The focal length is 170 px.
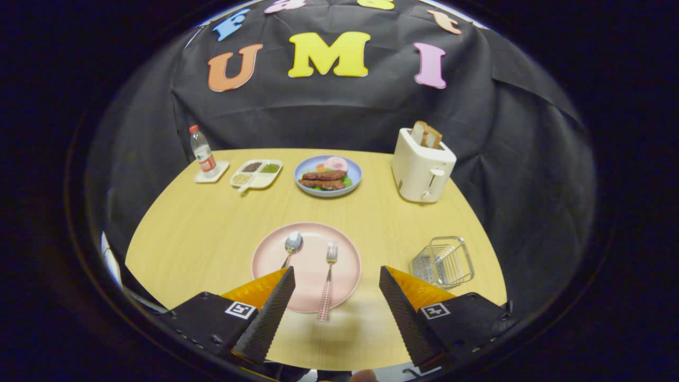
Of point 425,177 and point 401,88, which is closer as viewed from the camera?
point 425,177

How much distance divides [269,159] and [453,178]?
981 mm

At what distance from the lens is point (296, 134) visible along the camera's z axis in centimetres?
72.8

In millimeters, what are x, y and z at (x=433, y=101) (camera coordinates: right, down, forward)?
(431, -483, 598)

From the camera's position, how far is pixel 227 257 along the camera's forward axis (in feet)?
0.915

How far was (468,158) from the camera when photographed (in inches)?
30.08

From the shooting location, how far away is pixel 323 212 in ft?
1.347

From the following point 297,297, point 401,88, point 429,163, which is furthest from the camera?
point 401,88

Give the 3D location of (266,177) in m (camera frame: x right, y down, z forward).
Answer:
(-0.227, -0.048, 0.499)

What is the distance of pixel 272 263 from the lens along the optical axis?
0.277 m

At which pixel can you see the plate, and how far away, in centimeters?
[306, 266], 28.1 centimeters

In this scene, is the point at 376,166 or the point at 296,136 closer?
the point at 376,166

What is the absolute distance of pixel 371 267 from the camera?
289 mm

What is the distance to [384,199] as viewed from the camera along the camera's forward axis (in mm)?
462

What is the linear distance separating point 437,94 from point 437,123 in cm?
17.2

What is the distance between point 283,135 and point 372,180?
0.483 meters

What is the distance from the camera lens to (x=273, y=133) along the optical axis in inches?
28.15

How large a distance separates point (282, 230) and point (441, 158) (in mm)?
403
